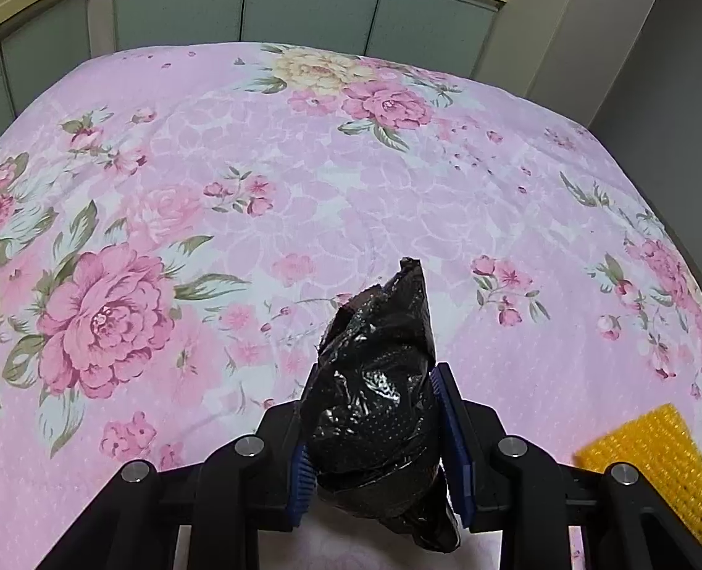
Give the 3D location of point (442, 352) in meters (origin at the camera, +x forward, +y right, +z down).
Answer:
(0.173, 0.043, 0.032)

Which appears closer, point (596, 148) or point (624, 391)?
point (624, 391)

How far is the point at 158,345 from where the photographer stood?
0.15 m

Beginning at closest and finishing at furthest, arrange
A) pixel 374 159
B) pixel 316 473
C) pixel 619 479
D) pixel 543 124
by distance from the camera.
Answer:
pixel 619 479, pixel 316 473, pixel 374 159, pixel 543 124

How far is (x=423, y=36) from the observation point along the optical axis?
3.093 ft

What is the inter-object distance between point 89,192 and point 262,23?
91.3 centimetres

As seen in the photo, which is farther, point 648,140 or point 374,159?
point 648,140

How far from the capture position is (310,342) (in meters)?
0.17

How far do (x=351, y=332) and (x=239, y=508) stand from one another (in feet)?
0.14

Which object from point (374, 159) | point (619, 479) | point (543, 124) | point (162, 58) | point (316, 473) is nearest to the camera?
point (619, 479)

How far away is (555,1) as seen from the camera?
0.67 m

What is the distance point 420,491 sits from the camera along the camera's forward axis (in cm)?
8.1

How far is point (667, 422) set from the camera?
156mm

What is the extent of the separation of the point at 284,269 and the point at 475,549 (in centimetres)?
15.4

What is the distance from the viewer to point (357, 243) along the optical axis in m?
0.20

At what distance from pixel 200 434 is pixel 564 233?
0.27 m

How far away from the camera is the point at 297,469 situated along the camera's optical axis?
71 mm

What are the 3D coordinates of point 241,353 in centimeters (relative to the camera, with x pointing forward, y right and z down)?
(15.6, -4.7, 2.9)

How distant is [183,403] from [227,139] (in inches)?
7.02

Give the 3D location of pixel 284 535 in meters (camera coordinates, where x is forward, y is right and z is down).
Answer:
(0.114, -0.025, 0.090)

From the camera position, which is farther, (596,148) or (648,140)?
(648,140)

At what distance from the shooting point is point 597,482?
0.06m
